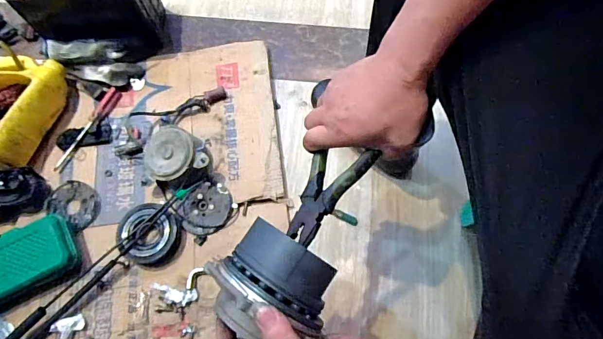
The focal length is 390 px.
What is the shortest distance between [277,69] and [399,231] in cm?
42.5

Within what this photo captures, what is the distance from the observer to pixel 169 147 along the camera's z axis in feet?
2.27

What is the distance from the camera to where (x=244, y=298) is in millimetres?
317

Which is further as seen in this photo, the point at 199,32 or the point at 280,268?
the point at 199,32

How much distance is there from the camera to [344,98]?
0.37 m

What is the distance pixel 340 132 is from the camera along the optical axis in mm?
365

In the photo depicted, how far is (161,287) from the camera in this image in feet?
2.20

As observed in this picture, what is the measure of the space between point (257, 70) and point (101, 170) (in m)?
0.37

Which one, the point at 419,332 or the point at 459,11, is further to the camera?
the point at 419,332

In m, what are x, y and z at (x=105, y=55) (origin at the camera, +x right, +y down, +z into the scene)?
(-0.409, -0.239, 0.805)

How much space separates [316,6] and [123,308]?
2.469 ft

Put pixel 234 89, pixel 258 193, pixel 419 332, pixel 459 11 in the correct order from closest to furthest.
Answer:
pixel 459 11, pixel 419 332, pixel 258 193, pixel 234 89

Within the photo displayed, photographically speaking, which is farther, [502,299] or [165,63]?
[165,63]

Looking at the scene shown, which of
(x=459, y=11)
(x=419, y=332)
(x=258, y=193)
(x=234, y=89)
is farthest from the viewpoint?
(x=234, y=89)

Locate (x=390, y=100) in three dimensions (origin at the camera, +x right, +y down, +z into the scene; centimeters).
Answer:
(7.9, -6.1, 34.0)

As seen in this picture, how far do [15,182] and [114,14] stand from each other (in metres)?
0.41

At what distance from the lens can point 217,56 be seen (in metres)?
0.83

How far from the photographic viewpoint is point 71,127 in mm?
790

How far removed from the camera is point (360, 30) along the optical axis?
872 millimetres

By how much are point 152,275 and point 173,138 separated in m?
0.25

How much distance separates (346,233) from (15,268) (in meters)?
0.56

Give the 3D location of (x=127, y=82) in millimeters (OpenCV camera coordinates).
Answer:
(-368, -183, 815)

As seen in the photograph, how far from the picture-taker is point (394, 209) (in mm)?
716
